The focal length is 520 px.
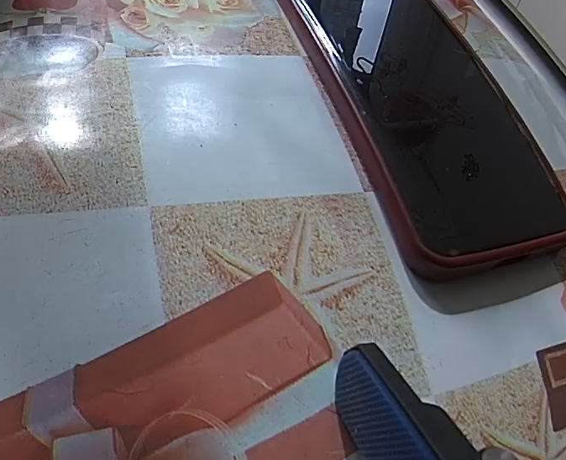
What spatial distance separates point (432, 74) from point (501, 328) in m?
0.09

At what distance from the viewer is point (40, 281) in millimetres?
115

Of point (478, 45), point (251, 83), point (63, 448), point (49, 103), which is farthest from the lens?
point (478, 45)

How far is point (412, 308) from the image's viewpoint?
0.14 m

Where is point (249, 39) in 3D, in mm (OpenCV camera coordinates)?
(-10, -71, 187)

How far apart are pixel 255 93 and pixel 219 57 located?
0.02 m

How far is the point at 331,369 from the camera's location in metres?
0.12

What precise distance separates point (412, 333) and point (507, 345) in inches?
1.35

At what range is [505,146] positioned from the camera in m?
0.17

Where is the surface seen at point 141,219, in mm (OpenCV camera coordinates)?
(-37, -3, 133)

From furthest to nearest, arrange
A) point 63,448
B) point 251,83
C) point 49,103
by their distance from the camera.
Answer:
point 251,83
point 49,103
point 63,448

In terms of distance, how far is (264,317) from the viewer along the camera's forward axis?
127mm

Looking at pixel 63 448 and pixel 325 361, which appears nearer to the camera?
pixel 63 448

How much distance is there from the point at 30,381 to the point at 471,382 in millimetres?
113

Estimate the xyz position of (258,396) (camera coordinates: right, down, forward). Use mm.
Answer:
(-4, 38, 116)

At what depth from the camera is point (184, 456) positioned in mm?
104

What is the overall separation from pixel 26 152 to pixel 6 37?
6.0cm

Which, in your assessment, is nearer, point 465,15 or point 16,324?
point 16,324

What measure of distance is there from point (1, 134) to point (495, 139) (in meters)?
0.17

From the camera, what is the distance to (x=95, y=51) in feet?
0.54

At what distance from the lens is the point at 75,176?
5.28 inches

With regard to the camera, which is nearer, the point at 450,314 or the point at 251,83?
the point at 450,314

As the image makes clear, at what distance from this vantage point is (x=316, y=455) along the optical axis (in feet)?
0.37
